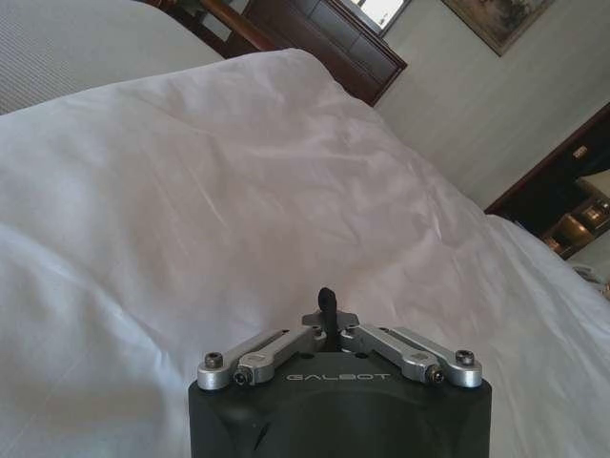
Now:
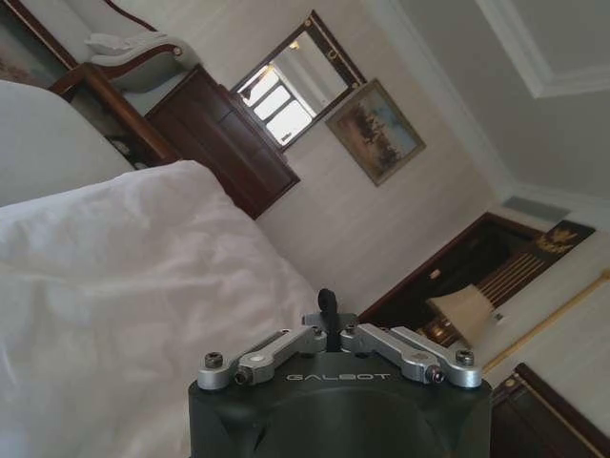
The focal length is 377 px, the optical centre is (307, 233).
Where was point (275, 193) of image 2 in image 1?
[381, 85]
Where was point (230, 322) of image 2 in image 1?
[388, 197]
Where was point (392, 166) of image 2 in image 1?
[519, 25]
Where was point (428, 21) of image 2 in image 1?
out of view
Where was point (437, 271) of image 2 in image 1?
[583, 148]
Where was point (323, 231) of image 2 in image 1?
[437, 121]
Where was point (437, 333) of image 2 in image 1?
[593, 216]
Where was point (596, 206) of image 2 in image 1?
out of view
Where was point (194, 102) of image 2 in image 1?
out of view
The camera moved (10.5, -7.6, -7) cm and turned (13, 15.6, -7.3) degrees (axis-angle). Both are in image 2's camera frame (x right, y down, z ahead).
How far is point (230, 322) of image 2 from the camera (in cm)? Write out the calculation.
In image 1: (388, 197)
Lens distortion: small
With the camera's turn undone = (388, 197) rotated by (-13, -15.6, 7.3) degrees = (283, 287)
Parallax in x = 283 - 230 = 53 px
Pixels from centre = 283 - 307 = -24 px
Depth = (focal length * move right - pixels from centre * move ahead) / parallax = (377 * 10.5 - (-24) * (-7)) / 53 = (3958.5 - 168) / 53 = 3790.5 / 53 = 71.5 cm
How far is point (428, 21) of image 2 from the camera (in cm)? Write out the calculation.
In image 1: out of view, so can't triangulate
Depth by eye ~ 299.3 cm
